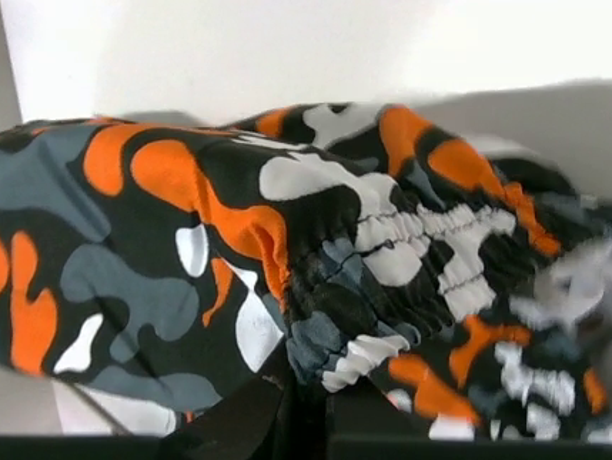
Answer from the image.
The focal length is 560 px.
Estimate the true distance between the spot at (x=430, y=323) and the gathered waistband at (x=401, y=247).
1.9cm
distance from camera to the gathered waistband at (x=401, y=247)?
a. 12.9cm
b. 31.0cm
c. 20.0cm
a
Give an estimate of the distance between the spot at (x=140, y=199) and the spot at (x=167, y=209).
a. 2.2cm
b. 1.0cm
b
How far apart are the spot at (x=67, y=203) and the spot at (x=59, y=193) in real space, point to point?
0.4cm
